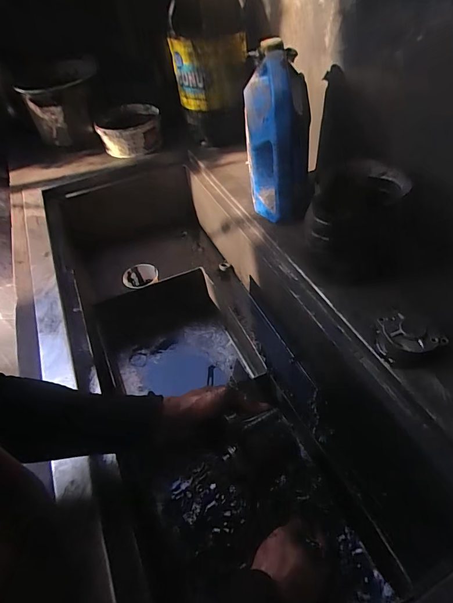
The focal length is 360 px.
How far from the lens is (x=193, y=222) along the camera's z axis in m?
1.165

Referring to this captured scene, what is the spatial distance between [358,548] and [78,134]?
48.18 inches

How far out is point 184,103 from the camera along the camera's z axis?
101.4 cm

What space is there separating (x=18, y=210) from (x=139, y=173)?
0.360 meters

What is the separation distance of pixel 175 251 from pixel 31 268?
1.587ft

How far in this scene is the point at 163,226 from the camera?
45.18 inches

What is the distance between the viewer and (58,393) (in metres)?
0.432

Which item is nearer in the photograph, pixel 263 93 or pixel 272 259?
pixel 263 93

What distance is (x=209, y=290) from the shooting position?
0.844m

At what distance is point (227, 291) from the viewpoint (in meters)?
0.998

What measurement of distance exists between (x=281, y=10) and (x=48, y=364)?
934mm

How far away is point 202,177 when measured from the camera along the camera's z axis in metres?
1.047

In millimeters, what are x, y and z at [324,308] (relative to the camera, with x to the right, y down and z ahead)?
(176, 12, 647)

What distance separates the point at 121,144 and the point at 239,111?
1.214 feet

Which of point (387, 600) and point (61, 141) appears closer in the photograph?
point (387, 600)

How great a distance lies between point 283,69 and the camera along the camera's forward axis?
0.601m

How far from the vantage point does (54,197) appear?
3.285ft

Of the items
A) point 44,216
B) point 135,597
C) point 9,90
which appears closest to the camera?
point 135,597

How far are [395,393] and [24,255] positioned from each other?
77.9 cm

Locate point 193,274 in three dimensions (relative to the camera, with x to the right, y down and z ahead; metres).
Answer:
(-0.076, -0.063, 0.835)

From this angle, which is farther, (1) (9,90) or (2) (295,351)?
(1) (9,90)

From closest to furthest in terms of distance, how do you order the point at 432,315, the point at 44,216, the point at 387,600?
the point at 387,600
the point at 432,315
the point at 44,216

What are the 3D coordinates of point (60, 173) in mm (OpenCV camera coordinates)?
(-505, -390, 1089)
